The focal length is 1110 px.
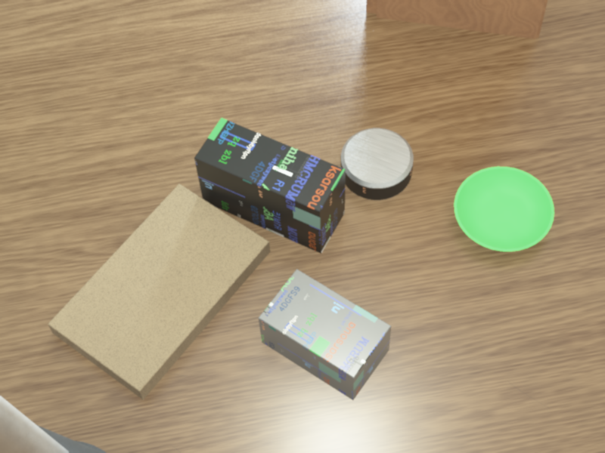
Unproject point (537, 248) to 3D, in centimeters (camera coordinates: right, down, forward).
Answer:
(26.9, 2.5, 126.7)

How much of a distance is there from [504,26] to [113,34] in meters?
0.506

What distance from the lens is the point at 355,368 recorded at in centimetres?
113.0

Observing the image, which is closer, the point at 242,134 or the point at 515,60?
the point at 242,134

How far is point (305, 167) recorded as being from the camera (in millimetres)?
1218

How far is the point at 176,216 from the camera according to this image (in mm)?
1272

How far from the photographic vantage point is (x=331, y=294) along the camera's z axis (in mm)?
1173

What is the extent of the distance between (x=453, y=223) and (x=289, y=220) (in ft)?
0.642

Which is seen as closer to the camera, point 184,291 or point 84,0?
point 184,291

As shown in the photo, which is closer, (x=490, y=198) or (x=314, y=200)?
(x=314, y=200)

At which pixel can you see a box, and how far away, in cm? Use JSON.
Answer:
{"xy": [271, 184], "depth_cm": 120.8}

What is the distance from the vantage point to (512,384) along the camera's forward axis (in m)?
1.184

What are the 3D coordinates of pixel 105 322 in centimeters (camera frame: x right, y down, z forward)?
(-21.5, 10.5, 120.7)

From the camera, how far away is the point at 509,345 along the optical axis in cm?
120.7

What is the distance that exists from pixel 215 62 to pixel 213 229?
263 mm

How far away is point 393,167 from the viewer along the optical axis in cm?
128.6

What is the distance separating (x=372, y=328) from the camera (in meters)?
1.152

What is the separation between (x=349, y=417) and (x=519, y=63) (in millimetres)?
521
